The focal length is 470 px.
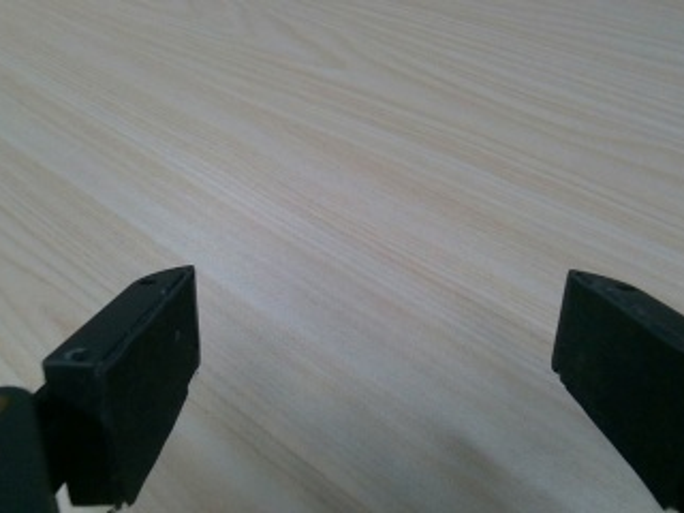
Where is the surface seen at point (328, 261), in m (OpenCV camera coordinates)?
(-0.005, 0.002, 0.159)

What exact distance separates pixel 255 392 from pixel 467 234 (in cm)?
9.2

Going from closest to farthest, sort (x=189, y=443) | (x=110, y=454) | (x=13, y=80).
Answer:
1. (x=110, y=454)
2. (x=189, y=443)
3. (x=13, y=80)

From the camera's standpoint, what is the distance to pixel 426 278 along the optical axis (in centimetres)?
15.6

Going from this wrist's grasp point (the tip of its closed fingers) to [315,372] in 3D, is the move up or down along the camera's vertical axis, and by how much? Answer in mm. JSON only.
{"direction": "down", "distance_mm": 27}

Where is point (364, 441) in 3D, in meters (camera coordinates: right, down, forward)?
(0.006, 0.049, 0.124)

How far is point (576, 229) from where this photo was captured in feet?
0.568

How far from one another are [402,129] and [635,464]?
156mm

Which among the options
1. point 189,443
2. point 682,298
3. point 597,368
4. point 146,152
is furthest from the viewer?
point 146,152

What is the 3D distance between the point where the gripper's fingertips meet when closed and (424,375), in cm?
4.1

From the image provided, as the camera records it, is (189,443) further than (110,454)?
Yes

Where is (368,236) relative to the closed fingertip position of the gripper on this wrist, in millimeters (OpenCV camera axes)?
(3, -14, 54)

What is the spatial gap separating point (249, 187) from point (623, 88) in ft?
0.626

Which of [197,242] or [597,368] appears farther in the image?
[197,242]

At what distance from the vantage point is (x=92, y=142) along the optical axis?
191 millimetres

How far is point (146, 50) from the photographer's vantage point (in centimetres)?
23.5

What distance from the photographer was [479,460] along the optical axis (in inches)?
4.80

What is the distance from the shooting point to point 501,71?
9.25 inches

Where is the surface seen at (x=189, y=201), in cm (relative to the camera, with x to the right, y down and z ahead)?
(-5.7, -2.1, 17.3)

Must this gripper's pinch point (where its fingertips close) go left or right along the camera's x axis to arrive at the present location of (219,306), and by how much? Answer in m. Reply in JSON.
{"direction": "left", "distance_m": 0.045}

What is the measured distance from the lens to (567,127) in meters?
0.210

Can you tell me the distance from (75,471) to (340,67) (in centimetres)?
21.2

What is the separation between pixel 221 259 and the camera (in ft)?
0.518

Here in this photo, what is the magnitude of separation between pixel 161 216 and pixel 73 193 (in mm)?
37

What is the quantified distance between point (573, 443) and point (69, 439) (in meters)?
0.120

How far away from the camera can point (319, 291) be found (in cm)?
15.2

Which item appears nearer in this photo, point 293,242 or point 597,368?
point 597,368
